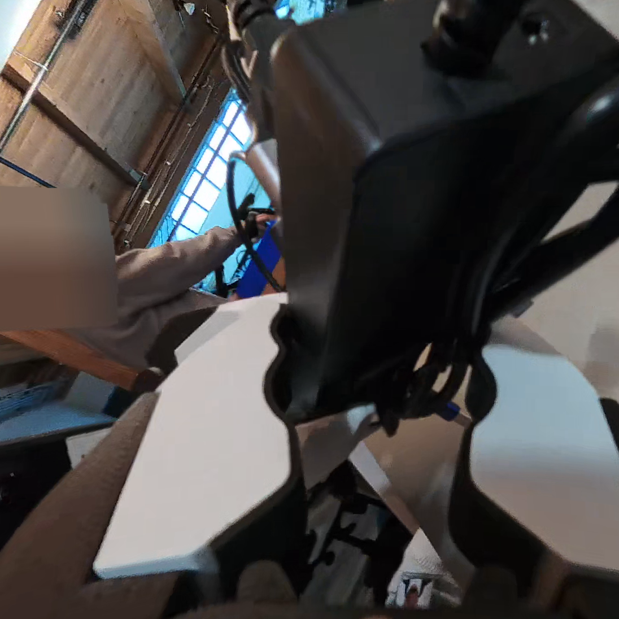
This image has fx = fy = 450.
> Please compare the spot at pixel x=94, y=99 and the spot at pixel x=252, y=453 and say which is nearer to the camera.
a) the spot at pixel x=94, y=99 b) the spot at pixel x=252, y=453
b)
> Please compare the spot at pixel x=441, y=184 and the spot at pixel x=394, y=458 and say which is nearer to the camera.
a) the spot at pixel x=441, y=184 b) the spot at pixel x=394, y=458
a)
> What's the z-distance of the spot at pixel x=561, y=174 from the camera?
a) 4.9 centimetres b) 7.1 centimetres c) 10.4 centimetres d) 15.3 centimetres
b)
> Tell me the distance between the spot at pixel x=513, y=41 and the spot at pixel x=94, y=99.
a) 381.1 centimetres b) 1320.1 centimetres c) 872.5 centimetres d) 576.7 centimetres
d)
